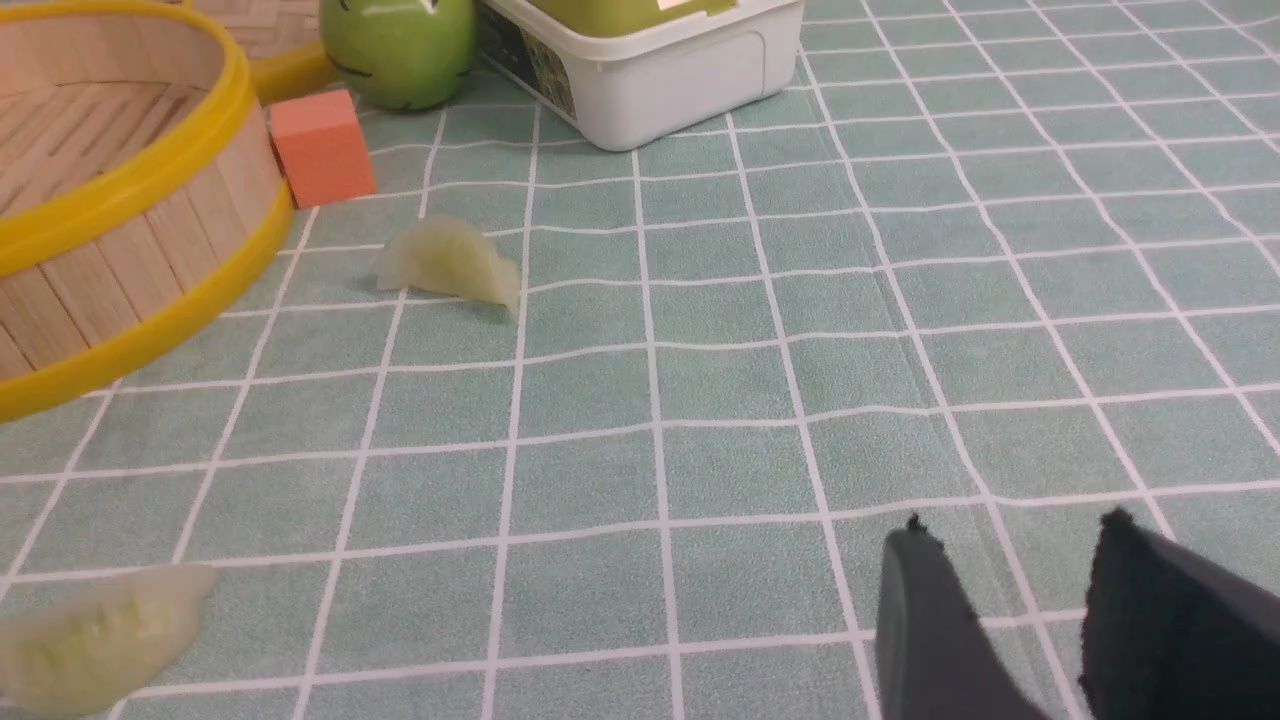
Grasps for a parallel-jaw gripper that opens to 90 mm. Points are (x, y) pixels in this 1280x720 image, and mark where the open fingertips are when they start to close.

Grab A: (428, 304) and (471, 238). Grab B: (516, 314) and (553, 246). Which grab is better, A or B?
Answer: A

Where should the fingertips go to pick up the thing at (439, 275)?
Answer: [[402, 315], [489, 229]]

